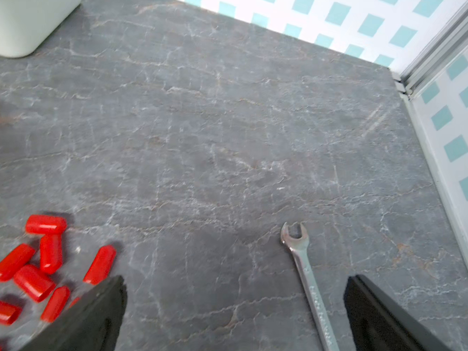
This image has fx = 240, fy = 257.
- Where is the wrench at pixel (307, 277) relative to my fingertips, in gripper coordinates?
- right: 59 mm, down: 79 mm, forward: 72 mm
